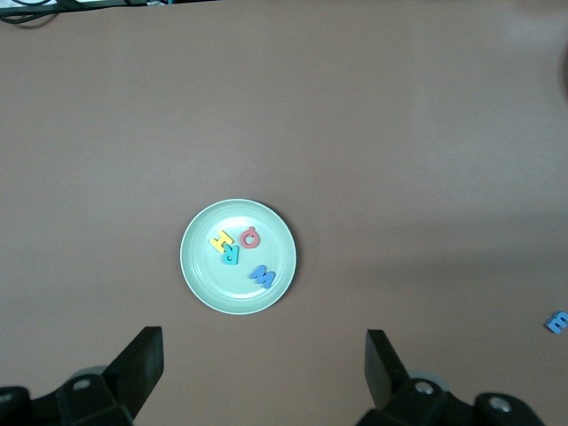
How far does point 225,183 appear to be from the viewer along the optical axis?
2.003ft

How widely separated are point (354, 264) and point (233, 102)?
355 mm

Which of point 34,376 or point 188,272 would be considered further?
point 34,376

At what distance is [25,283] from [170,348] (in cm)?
29.9

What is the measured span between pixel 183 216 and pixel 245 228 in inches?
4.54

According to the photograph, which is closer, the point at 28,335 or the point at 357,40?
the point at 357,40

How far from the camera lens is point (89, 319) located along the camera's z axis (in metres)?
0.63

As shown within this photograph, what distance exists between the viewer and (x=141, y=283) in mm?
626

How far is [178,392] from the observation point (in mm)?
633

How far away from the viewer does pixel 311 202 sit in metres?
0.61

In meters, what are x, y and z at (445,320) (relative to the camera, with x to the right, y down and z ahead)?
(0.282, 0.184, 0.605)

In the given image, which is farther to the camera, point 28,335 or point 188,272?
point 28,335

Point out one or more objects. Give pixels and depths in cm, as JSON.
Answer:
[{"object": "counter", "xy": [399, 133], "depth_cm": 59.5}, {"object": "green plate", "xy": [200, 280], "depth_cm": 60.7}]

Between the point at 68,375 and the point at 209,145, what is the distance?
0.51 metres

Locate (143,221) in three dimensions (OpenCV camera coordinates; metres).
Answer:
(-0.259, 0.008, 0.620)

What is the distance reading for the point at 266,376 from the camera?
624 mm

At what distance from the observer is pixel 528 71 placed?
1.906 ft

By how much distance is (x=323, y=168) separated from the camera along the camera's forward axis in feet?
1.98
